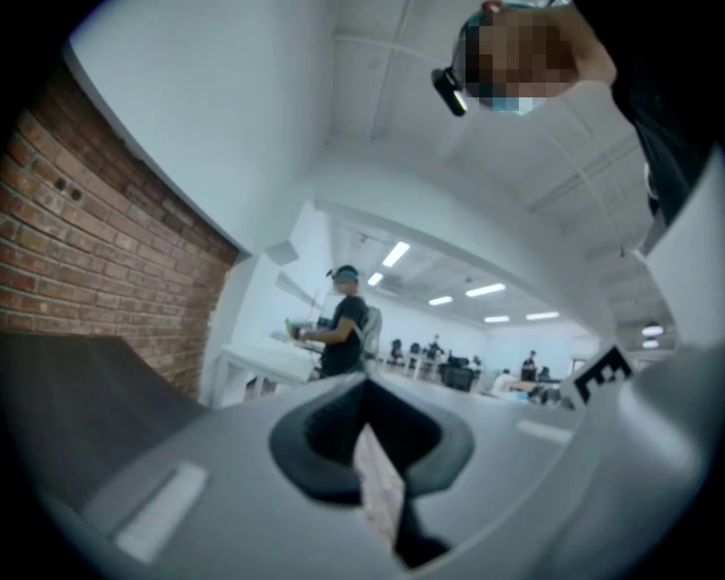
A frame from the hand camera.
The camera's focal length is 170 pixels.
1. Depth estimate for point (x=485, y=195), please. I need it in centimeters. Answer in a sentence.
It's roughly 172 cm from the lens.
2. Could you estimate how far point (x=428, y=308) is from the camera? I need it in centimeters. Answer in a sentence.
The depth is 485 cm.
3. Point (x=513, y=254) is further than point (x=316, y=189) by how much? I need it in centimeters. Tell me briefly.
24 cm behind.
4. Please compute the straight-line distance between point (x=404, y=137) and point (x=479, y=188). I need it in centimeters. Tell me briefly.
roughly 112 cm
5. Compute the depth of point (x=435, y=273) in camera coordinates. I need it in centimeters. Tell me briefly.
About 402 cm.
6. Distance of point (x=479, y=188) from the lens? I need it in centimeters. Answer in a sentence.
I'd estimate 172 cm.
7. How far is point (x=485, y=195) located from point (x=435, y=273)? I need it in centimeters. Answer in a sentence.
I get 245 cm.
